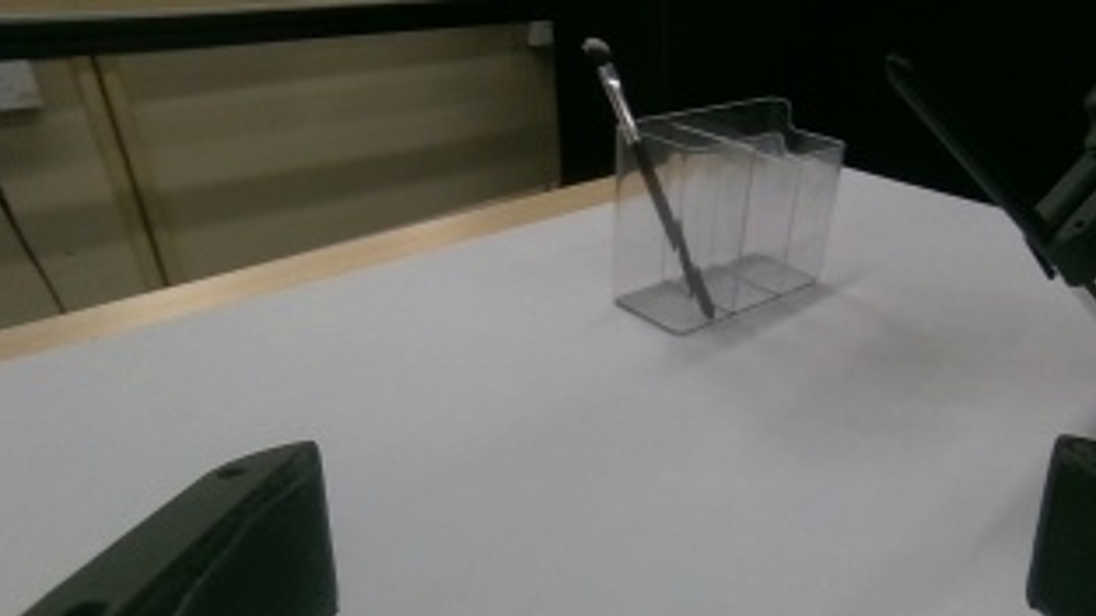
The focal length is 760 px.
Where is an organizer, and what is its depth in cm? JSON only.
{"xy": [747, 173], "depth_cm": 38.4}
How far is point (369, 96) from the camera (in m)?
1.488
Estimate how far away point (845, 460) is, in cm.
32.3
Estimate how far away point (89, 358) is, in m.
0.372
